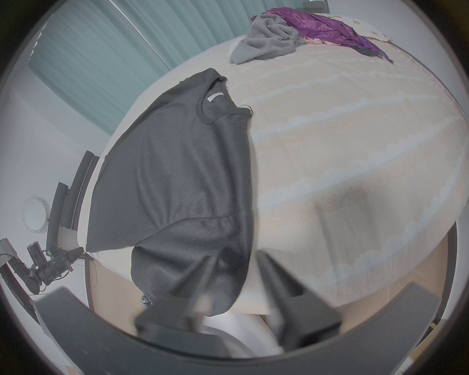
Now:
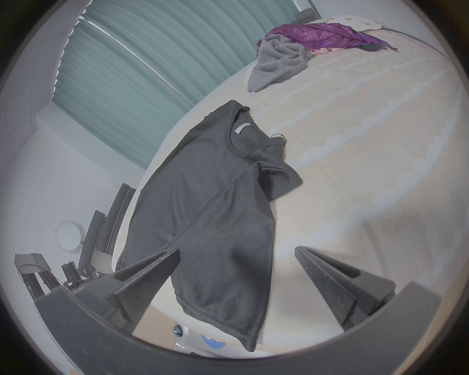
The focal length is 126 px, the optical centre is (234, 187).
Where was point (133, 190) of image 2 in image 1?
[97, 157]
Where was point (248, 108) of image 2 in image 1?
[225, 79]
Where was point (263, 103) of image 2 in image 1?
[241, 76]
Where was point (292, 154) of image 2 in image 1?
[256, 126]
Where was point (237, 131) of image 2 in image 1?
[209, 99]
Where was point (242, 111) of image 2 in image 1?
[218, 81]
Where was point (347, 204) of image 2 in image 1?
[297, 175]
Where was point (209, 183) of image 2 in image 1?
[174, 148]
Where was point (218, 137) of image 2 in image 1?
[190, 103]
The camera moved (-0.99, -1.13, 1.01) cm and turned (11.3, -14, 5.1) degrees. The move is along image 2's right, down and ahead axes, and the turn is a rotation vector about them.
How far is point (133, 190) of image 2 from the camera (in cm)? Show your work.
Match in image 1: (97, 157)
Lens distortion: too large to triangulate
Depth ≈ 192.0 cm
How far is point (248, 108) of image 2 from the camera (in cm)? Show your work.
Match in image 1: (225, 79)
Lens distortion: too large to triangulate
Depth ≈ 26.5 cm
